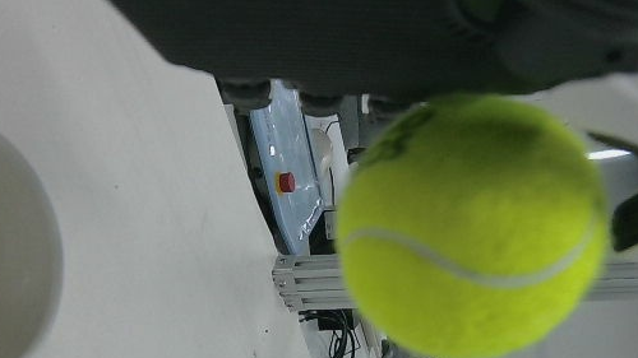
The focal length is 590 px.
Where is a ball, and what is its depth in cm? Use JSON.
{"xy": [474, 231], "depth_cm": 16.1}
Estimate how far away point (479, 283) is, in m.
0.165
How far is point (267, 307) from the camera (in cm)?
66.2
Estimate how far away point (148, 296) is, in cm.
44.3
